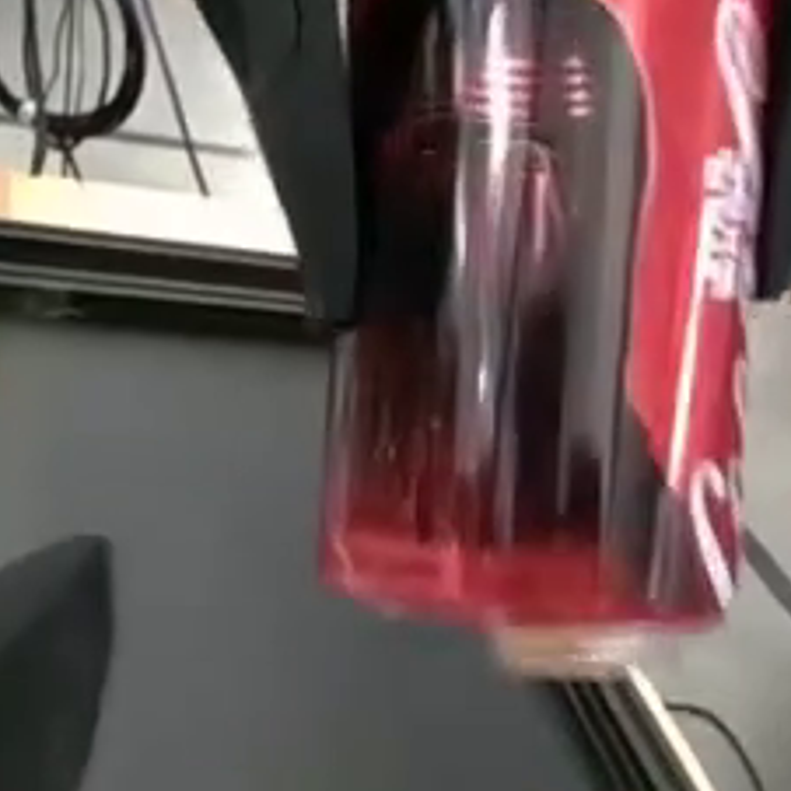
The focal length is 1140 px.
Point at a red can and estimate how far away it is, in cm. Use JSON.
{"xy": [547, 232], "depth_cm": 15.4}
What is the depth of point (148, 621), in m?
0.473
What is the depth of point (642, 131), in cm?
15.4
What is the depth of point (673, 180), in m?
0.155
